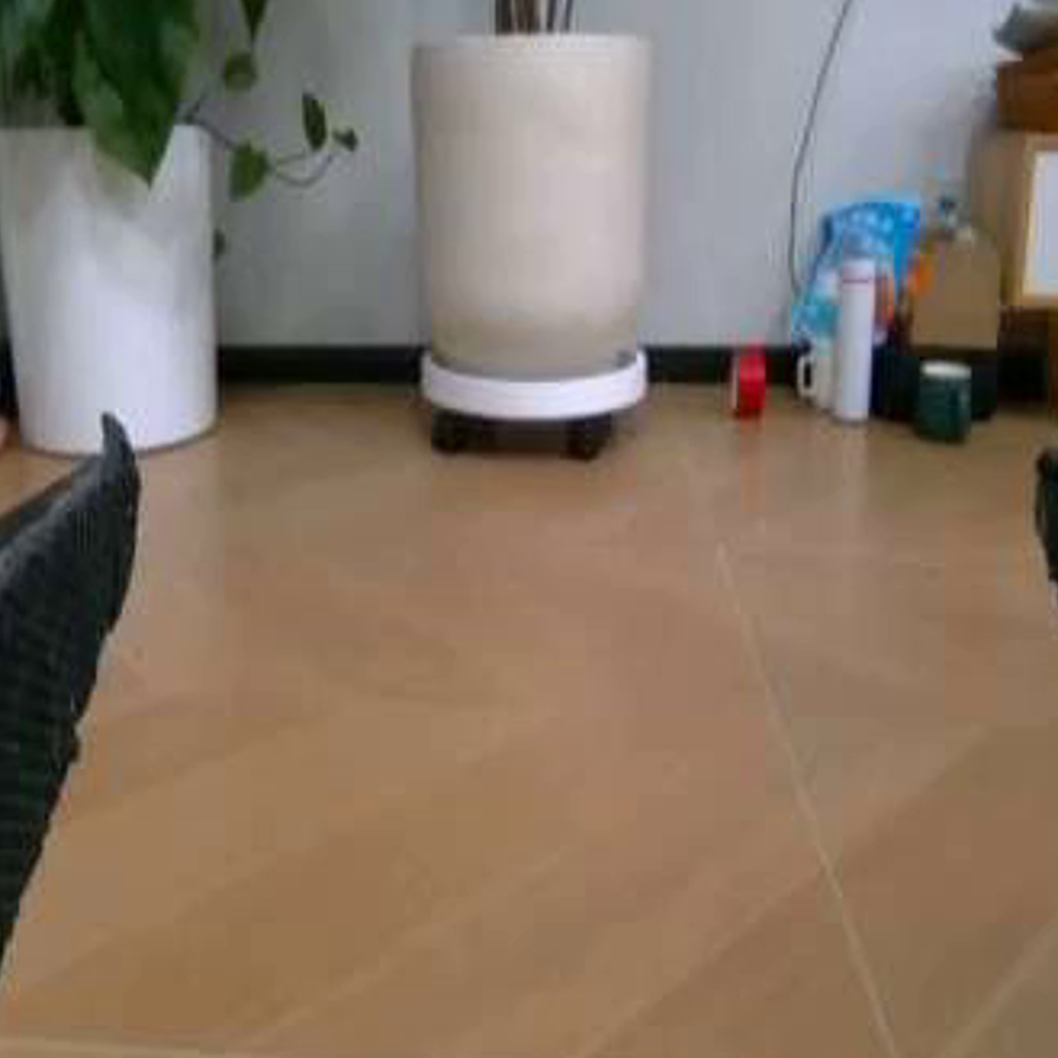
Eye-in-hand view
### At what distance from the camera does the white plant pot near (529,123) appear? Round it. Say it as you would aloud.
One hundred sixty centimetres

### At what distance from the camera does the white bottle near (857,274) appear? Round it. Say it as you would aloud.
One hundred eighty-six centimetres

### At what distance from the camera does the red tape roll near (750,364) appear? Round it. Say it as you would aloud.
One hundred ninety-four centimetres

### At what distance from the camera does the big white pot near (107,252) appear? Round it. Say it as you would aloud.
One hundred seventy-two centimetres

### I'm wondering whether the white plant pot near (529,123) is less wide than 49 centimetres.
Yes

